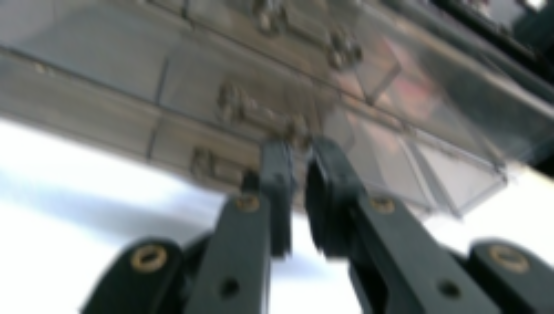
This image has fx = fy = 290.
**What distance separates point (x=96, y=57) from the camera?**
Approx. 83 millimetres.

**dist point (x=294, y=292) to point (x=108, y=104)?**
Approx. 106 millimetres.

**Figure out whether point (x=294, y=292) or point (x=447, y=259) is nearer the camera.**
Point (x=447, y=259).

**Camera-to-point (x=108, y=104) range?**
Approx. 107 millimetres.

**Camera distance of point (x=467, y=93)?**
Approx. 102 millimetres.

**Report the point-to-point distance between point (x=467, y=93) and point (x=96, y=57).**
Approx. 123 millimetres.

